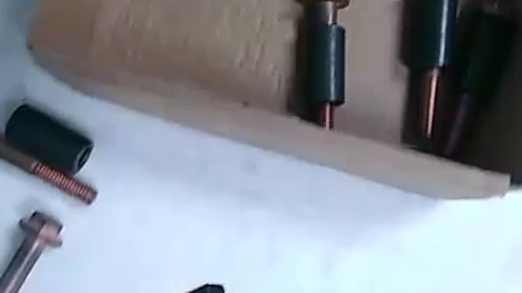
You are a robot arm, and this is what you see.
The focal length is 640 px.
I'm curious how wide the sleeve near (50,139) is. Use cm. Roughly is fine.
approximately 2 cm

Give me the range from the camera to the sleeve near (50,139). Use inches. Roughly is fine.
approximately 11 in

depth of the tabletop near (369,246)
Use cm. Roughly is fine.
approximately 30 cm

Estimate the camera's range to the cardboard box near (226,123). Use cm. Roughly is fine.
approximately 26 cm

